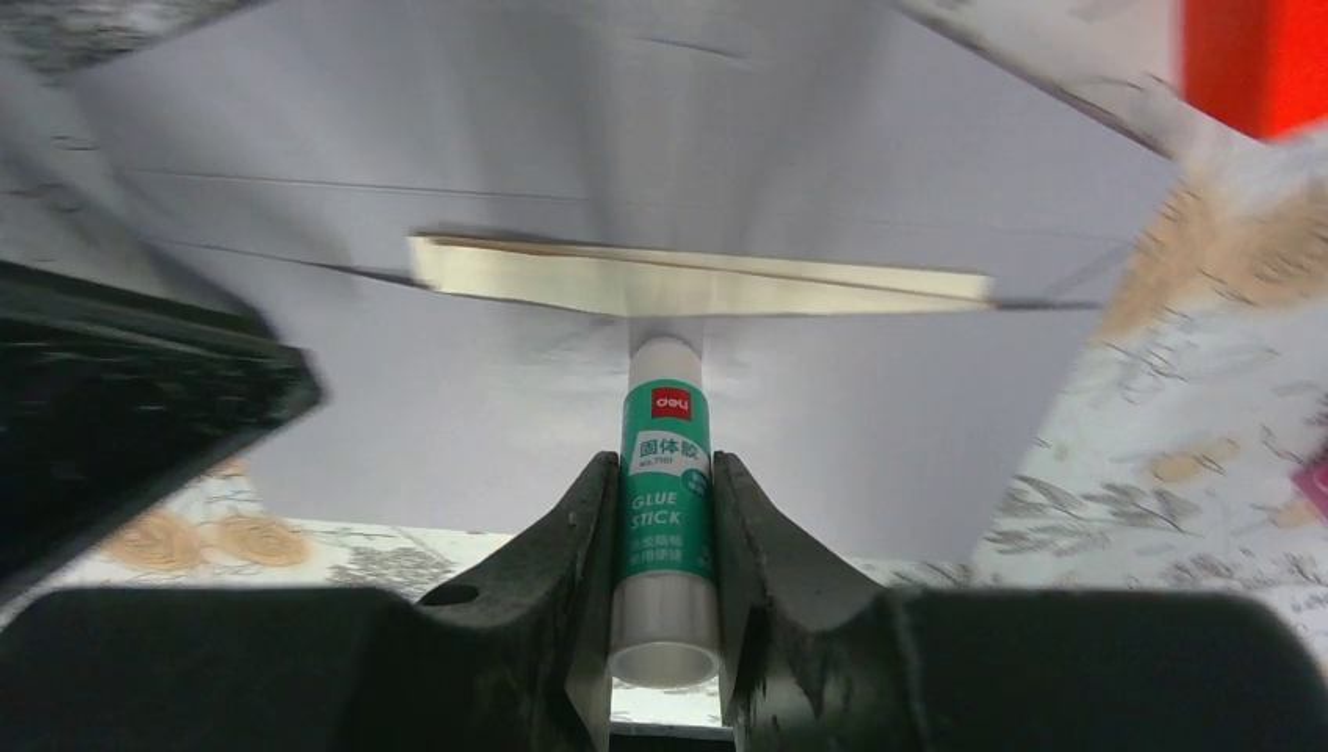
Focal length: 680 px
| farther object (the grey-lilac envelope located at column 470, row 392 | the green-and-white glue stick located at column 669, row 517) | the grey-lilac envelope |
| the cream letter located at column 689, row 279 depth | 154 mm |
